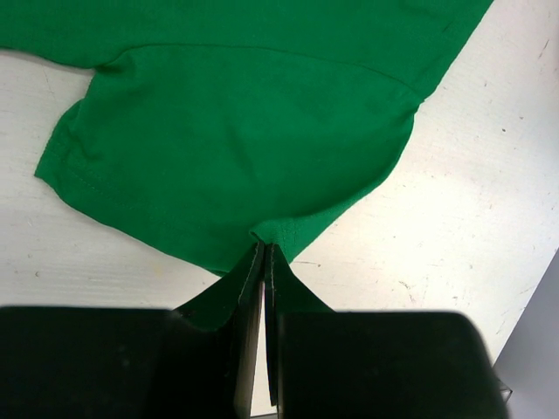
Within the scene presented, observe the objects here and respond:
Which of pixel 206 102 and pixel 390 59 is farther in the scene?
pixel 390 59

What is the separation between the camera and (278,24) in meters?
0.188

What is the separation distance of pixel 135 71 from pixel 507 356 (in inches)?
23.41

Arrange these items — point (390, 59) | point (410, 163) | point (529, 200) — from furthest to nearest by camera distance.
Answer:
1. point (529, 200)
2. point (410, 163)
3. point (390, 59)

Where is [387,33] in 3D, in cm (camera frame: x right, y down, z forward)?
(6.8, -11.4, 21.4)

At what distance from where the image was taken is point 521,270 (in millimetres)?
396

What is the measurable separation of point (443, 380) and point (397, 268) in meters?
0.294

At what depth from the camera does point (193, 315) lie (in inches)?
2.99

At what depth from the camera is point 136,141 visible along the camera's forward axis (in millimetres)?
181

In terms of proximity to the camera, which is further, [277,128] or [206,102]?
[277,128]

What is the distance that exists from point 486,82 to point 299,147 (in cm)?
17.0

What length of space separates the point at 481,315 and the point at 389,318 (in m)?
0.441

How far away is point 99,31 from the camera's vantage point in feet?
0.510

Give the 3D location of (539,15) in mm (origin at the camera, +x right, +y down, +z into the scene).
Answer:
(202, -156, 265)

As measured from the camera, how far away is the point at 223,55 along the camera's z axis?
0.184 m

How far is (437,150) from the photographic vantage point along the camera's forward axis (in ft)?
0.901

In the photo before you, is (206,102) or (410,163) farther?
(410,163)

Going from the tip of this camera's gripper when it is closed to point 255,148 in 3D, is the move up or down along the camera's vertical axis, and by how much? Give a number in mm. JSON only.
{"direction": "up", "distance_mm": 57}

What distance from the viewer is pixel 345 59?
211mm

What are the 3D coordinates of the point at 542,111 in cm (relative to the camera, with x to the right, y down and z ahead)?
(24.0, -9.4, 30.8)

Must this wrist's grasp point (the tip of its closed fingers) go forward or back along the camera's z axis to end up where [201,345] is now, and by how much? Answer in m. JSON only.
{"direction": "back", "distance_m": 0.110}

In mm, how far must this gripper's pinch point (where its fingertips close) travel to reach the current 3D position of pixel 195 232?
80

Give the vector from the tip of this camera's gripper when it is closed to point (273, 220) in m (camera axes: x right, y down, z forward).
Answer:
(0.002, -0.013, 0.078)

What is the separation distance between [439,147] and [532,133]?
0.115 metres

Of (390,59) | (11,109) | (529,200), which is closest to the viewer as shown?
(11,109)

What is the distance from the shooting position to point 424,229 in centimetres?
30.3

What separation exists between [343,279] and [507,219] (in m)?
0.196
